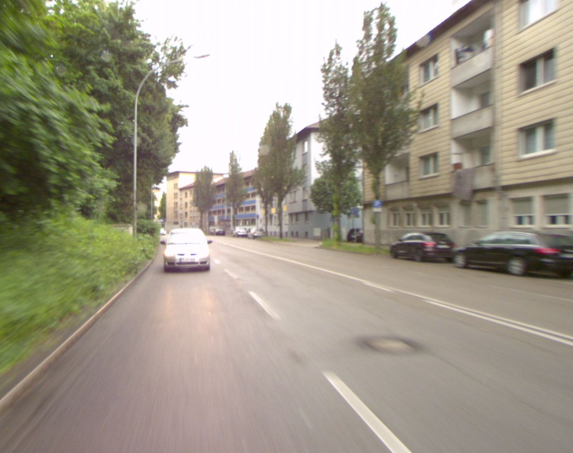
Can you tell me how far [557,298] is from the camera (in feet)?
43.5

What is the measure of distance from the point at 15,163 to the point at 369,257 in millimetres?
22751

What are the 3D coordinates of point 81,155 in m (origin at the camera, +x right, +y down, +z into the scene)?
(-4.16, -1.44, 8.38)

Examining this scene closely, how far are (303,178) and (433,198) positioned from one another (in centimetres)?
2134

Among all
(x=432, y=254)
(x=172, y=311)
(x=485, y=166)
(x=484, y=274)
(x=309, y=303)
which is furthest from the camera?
(x=485, y=166)

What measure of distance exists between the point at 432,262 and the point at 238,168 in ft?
194

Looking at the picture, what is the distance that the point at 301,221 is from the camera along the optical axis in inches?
2223

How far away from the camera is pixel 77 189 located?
7.70 metres

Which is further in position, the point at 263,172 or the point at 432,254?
the point at 263,172

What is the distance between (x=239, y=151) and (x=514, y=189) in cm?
5913

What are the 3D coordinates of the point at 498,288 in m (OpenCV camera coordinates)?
(6.14, 1.89, 15.21)

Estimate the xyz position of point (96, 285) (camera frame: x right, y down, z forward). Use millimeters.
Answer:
(-3907, 1207, 8533)

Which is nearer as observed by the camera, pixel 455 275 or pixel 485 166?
pixel 455 275

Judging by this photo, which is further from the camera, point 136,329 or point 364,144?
point 364,144

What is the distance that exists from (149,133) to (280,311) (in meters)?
28.9

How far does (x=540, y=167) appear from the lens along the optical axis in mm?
21861

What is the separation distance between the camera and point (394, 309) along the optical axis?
10002 mm

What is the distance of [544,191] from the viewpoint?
22.1 meters

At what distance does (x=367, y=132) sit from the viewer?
88.3 ft

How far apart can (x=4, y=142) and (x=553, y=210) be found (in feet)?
71.6

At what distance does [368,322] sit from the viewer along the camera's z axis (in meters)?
8.58

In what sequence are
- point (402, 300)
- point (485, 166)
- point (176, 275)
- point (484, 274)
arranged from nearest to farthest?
point (402, 300)
point (176, 275)
point (484, 274)
point (485, 166)

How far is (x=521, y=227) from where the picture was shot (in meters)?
24.0
